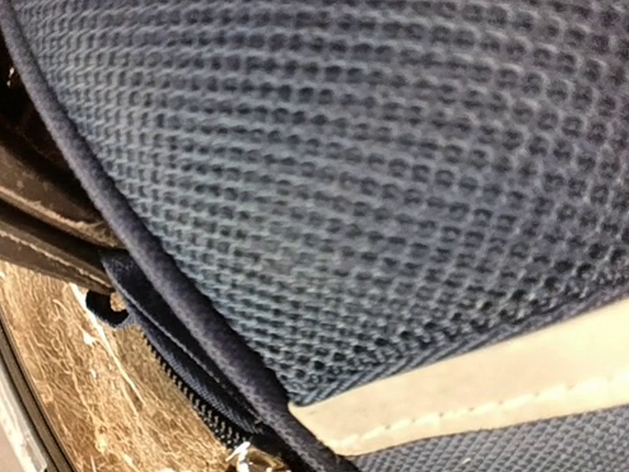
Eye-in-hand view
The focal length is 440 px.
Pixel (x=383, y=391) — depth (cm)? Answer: The depth is 4.4 centimeters.
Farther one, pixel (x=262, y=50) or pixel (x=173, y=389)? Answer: Pixel (x=173, y=389).
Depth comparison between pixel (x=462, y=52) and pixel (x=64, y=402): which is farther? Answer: Pixel (x=64, y=402), it's more distant.
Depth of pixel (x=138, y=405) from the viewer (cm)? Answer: Roughly 17.4 centimeters.
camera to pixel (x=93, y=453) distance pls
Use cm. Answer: Estimated at 20.8 centimeters.
